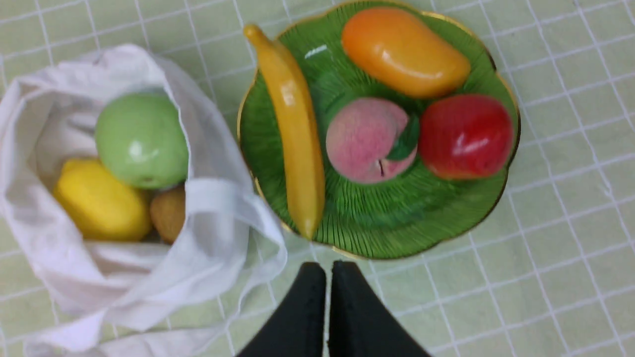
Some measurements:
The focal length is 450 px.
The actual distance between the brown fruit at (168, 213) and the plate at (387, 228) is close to 19.2 cm.
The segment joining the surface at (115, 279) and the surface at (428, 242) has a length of 25.2 cm.
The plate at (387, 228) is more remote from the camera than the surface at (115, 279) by 9.0 cm.
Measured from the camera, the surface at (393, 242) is 40.0 cm away.
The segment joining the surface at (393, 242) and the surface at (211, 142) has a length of 18.0 cm.
